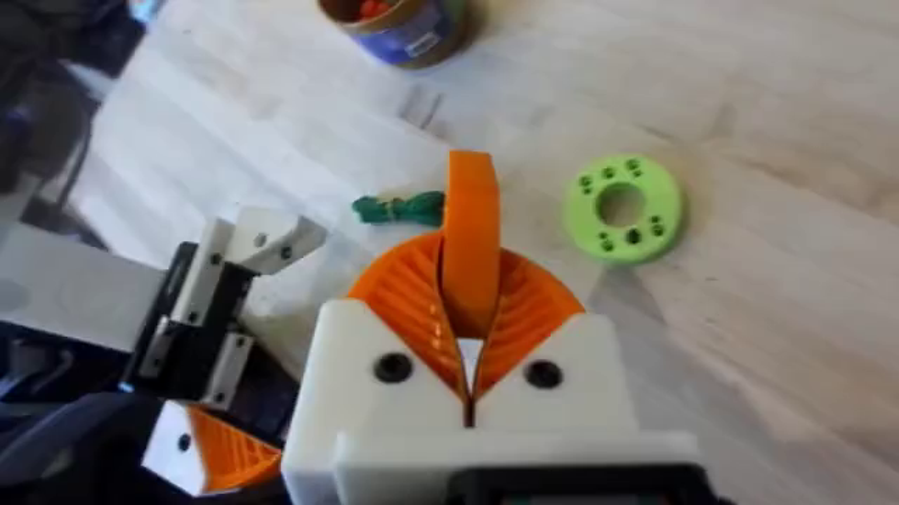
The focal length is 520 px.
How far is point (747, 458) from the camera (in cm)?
33.6
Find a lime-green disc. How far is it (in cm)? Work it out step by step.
Position in the image: (620, 243)
Edge pixels: (565, 209), (681, 209)
Apparent size = 681 - 565 = 116 px
Real size ≈ 8.9 cm
Depth = focal length · real size / apparent size = 520 · 8.9 / 116 = 39.9 cm
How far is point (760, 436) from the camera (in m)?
0.336
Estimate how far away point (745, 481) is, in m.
0.332
